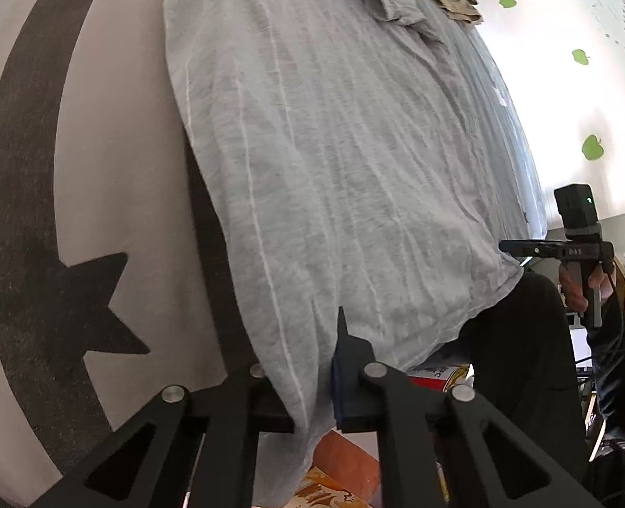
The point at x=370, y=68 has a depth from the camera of 20.3 cm.
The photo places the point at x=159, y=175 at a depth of 10.5 cm.
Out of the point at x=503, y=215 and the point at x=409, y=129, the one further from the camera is the point at x=503, y=215.
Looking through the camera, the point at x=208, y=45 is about 9.6 cm away.
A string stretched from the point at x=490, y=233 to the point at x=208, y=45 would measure 36.3 cm.
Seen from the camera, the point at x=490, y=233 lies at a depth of 32.0 cm.
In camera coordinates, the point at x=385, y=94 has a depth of 20.9 cm.
